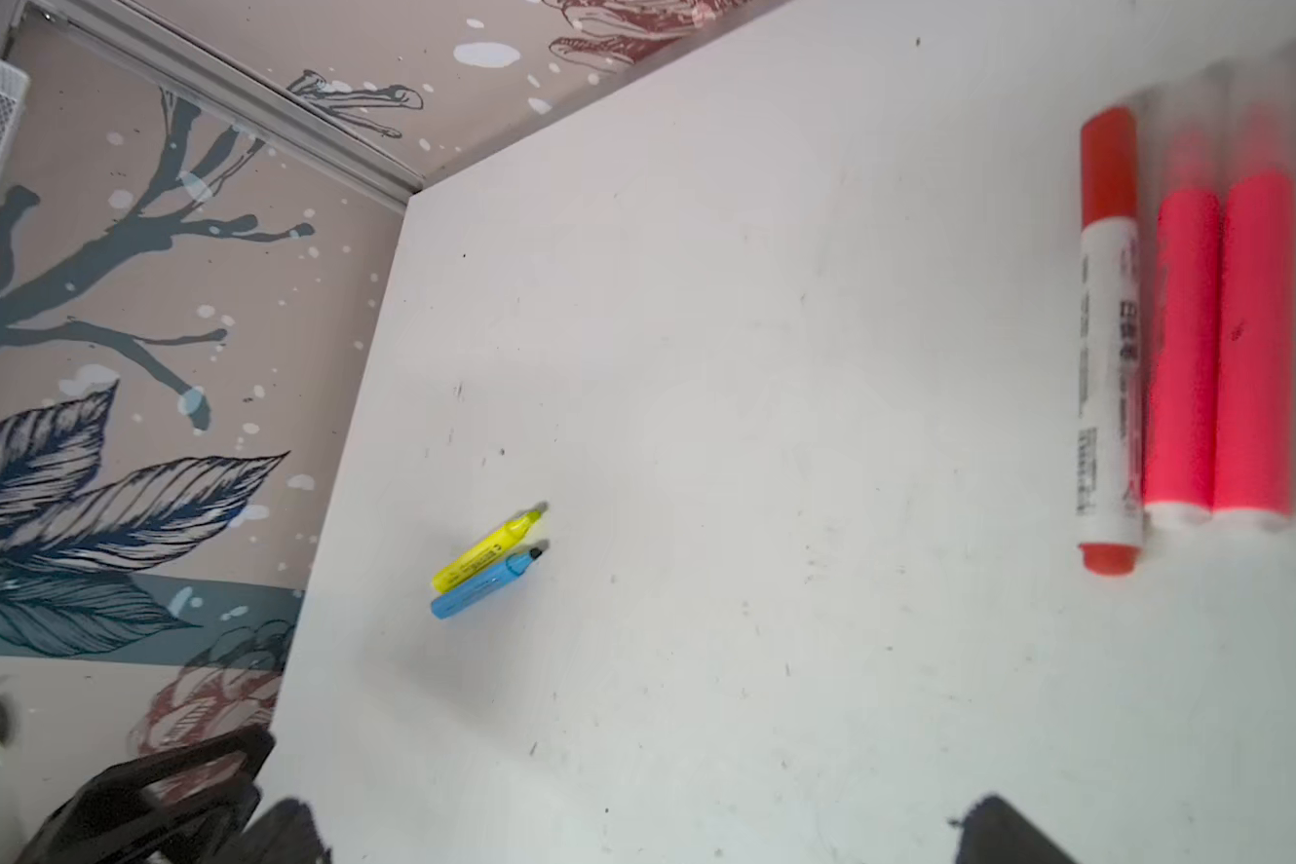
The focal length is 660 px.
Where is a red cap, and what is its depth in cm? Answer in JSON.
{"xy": [1108, 138], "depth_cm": 22.0}
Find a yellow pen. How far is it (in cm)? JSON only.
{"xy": [511, 532], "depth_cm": 42.9}
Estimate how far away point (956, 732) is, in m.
0.226
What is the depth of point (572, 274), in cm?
46.4
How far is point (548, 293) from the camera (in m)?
0.483
